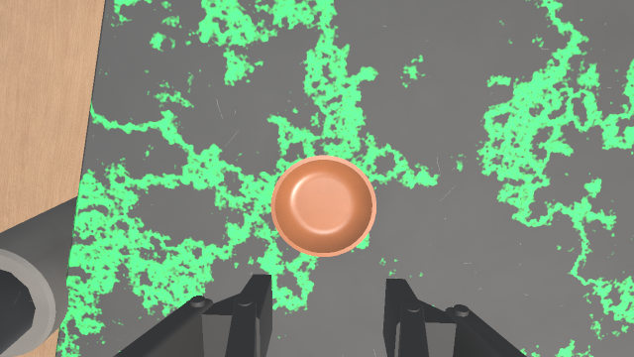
1. How far does the bowl at (323, 205) lie from the point of view of this shot (centimetres)?
31.5 cm.
2. What distance is pixel (256, 96) from the camera at (centimetres)?
30.2 cm.
3. Not the pixel distance, the real one: how far is pixel (11, 29) from the bowl at (323, 205) (centimetres)?
113.9 cm.
